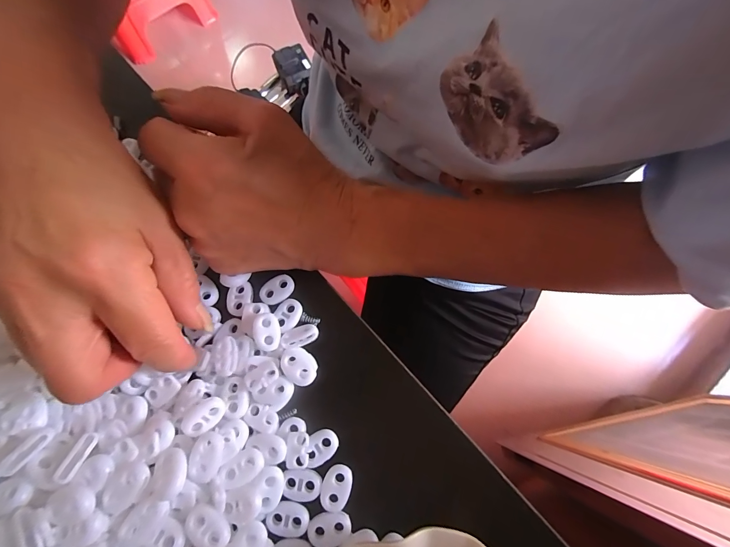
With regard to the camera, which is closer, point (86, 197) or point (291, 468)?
point (86, 197)

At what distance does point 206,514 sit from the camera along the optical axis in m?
0.165

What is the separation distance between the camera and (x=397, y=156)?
27.2cm

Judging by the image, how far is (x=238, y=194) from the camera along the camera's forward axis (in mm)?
163

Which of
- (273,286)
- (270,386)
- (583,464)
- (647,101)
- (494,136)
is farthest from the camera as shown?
(583,464)

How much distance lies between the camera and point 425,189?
286 mm

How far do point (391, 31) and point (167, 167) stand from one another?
0.135m

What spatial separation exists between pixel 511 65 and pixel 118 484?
254 millimetres

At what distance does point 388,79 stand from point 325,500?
0.239 meters

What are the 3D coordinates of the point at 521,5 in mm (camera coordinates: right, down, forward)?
(61, -104, 133)

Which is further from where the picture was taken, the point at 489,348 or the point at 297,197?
the point at 489,348

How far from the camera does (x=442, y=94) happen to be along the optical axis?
0.577 feet

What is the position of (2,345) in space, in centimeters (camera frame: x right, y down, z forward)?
(-20.1, 4.0, 19.0)

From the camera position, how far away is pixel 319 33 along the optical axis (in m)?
0.222

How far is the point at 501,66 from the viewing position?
5.71 inches

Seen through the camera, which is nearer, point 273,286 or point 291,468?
point 291,468

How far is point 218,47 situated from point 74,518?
1.712 metres

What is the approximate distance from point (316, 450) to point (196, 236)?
0.131 meters

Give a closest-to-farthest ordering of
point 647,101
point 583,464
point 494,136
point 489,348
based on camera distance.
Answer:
point 647,101 → point 494,136 → point 489,348 → point 583,464

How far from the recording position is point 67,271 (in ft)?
0.419

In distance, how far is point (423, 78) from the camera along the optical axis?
178 mm

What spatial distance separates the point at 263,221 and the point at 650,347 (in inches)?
47.93

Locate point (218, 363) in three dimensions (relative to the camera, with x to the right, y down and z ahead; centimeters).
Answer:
(-8.4, 5.1, 19.6)
